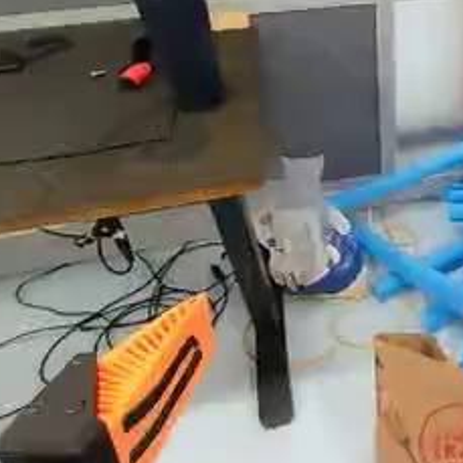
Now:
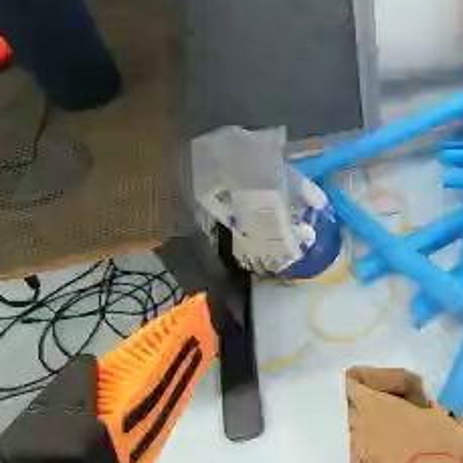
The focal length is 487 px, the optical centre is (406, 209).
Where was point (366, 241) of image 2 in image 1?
[384, 264]
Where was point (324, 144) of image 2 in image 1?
[349, 184]
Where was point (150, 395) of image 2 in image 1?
on the gripper
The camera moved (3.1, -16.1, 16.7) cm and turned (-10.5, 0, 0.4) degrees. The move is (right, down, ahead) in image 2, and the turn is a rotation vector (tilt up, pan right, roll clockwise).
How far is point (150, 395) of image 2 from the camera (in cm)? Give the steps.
Match in image 1: it moves with the camera, so can't triangulate
Estimated depth ≈ 13.6 cm
